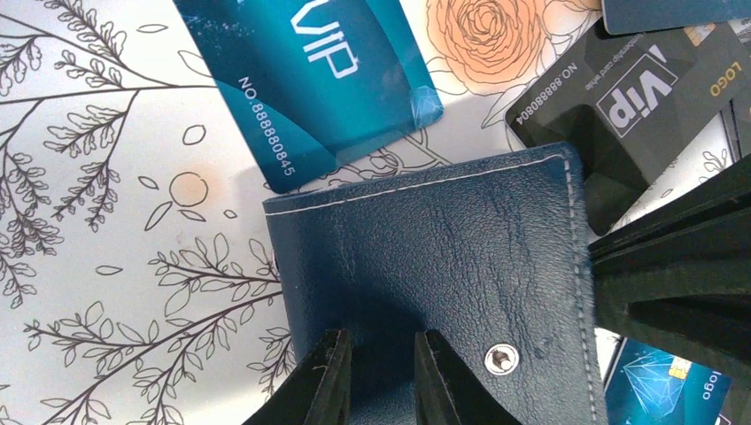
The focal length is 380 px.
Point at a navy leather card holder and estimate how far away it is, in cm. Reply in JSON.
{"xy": [439, 248], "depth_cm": 9.4}
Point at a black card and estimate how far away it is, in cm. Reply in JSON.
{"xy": [632, 92], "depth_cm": 12.5}
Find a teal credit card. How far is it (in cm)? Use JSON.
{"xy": [316, 64], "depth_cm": 10.1}
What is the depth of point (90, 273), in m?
0.094
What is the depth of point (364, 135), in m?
0.106
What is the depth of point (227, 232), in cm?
10.0
